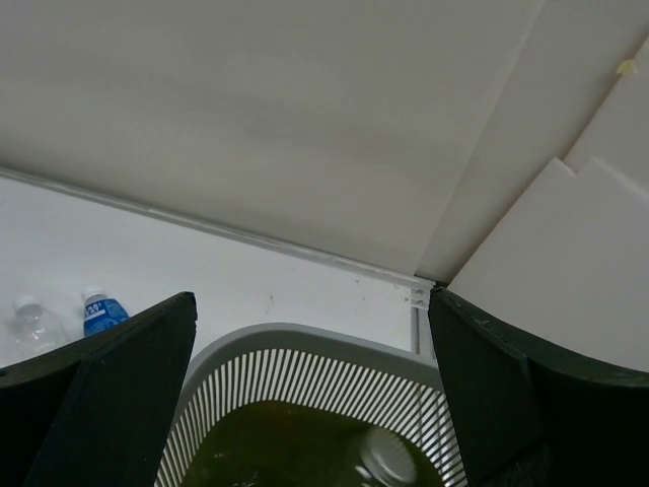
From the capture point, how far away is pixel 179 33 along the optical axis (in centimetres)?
62.7

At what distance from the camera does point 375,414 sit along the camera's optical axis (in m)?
0.361

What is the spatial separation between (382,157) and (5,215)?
2.284 feet

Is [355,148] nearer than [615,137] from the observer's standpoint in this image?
No

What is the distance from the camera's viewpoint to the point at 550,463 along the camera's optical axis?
0.070 meters

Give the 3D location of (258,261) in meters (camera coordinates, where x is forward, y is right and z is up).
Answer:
(0.779, -0.133, -0.029)

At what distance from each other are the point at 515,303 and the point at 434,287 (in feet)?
0.820

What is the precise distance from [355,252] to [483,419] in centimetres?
75.2

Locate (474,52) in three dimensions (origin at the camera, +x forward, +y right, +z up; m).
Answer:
(0.581, 0.216, 0.284)

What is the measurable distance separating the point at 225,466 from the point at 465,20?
2.092 feet

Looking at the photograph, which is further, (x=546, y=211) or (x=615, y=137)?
(x=546, y=211)

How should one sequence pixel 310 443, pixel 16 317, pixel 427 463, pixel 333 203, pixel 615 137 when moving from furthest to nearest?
pixel 333 203 > pixel 16 317 > pixel 615 137 > pixel 310 443 > pixel 427 463

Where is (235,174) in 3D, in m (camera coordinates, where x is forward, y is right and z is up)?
(0.773, -0.175, 0.139)

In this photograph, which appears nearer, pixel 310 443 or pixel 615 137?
pixel 310 443

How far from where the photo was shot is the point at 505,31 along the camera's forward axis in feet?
1.837

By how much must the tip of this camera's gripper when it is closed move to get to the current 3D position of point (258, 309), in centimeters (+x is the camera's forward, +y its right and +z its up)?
(54.5, -11.3, -9.1)

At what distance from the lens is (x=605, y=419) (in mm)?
55

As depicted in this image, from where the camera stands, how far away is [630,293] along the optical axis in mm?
430

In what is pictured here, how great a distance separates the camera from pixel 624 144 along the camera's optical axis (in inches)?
20.88

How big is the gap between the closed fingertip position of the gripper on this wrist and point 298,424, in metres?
0.287

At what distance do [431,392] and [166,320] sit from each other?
0.862 feet

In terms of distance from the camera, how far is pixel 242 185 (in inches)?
31.01

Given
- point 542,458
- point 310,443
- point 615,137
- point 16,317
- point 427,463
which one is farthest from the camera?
point 16,317

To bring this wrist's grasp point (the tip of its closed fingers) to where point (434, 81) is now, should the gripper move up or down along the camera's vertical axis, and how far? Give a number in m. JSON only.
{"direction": "up", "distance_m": 0.273}

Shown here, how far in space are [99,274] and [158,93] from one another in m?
0.328

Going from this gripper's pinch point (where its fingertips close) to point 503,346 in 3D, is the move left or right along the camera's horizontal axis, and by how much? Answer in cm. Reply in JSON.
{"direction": "right", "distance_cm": 4.5}

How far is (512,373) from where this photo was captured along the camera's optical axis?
82 mm
